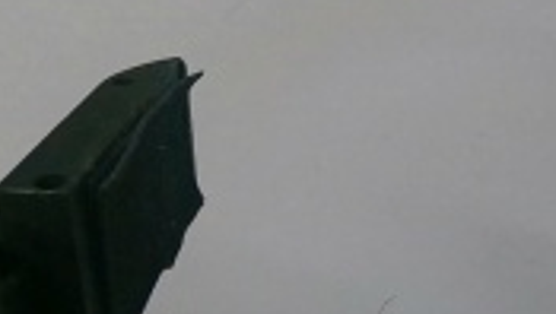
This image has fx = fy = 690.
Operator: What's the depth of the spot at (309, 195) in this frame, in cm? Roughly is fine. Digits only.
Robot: 19
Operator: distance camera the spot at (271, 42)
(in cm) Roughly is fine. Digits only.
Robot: 25
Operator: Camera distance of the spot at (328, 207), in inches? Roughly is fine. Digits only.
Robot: 7
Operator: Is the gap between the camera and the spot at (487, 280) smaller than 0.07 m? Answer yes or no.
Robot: No
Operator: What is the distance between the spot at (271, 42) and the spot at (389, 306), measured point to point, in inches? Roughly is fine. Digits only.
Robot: 5
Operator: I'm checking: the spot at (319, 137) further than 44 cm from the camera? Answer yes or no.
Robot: No
